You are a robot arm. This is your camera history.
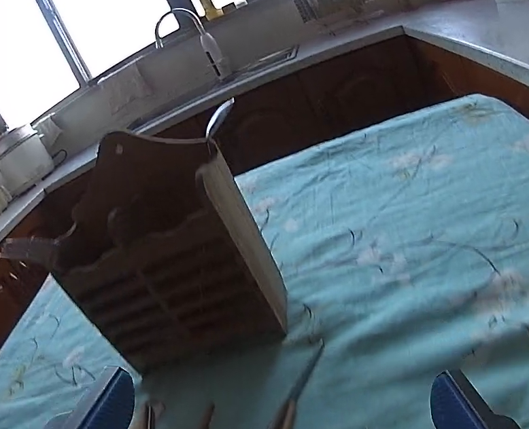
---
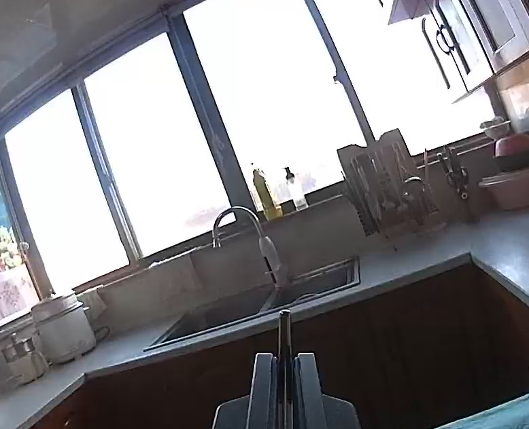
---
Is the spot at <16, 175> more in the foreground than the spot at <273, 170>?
No.
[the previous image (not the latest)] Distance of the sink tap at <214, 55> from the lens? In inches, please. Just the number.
63.7
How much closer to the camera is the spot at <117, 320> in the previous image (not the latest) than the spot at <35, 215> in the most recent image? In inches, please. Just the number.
77.0
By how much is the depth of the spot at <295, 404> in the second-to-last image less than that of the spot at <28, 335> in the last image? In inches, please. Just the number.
55.8
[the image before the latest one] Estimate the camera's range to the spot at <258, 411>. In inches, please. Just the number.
10.0
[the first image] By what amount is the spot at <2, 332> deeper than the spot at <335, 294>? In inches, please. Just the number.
31.0
